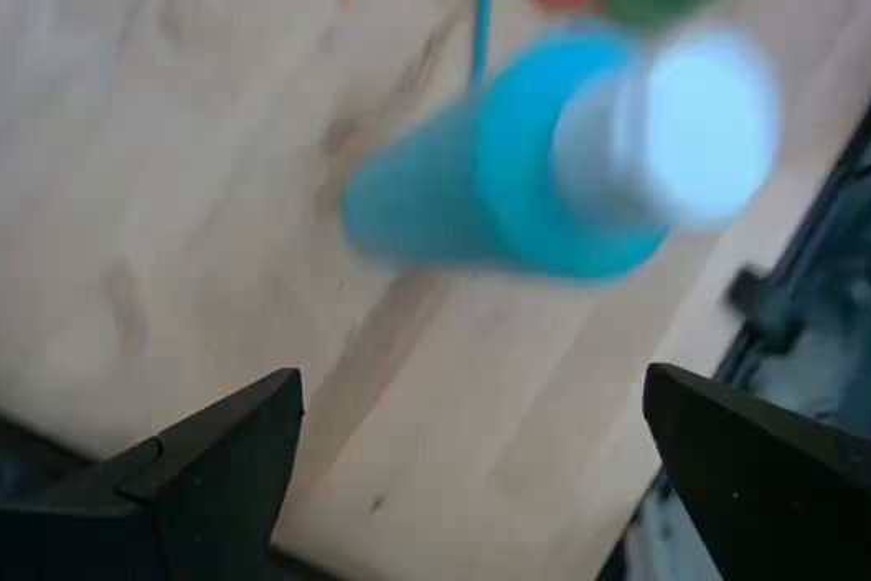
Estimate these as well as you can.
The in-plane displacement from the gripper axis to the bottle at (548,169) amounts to 0.01m right and 0.04m up.
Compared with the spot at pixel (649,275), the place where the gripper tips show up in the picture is lower.
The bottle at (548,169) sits 0.05m from the gripper's fingertips.
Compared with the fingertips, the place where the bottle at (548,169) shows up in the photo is higher.
